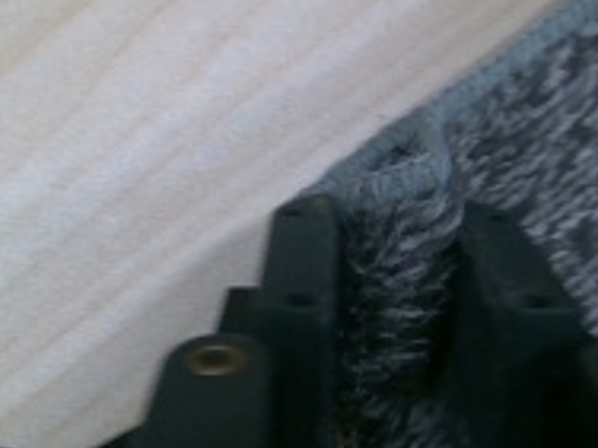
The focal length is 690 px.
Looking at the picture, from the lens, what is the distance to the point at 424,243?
91 mm

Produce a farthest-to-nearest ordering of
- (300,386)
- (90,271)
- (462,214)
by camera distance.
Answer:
1. (90,271)
2. (462,214)
3. (300,386)

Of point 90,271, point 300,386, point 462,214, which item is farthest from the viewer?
point 90,271

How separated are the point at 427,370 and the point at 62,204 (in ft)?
0.224

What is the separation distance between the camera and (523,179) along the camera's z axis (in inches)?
4.15

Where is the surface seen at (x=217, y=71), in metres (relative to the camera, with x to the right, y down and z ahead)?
(-0.015, -0.029, 0.130)

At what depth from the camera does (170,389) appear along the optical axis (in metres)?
0.066

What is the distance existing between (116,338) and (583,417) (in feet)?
0.242

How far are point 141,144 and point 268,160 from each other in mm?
23

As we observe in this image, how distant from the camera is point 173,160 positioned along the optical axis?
12.3 cm

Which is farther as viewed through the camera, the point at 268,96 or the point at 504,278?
the point at 268,96

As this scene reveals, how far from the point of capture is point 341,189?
0.311 ft

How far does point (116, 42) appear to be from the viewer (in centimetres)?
13.1

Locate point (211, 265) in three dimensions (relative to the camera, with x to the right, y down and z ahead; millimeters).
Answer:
(-15, 7, 117)

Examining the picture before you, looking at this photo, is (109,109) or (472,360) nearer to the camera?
(472,360)

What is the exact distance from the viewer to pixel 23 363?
0.362ft

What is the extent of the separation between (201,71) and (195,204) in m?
0.027

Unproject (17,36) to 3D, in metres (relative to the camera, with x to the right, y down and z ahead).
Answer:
(-0.052, -0.035, 0.130)

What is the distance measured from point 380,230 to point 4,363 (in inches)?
2.50

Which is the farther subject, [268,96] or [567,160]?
[268,96]

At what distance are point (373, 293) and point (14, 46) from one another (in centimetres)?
8.5

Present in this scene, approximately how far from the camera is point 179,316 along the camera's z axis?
0.114 m

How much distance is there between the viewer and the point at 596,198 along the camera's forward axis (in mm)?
107
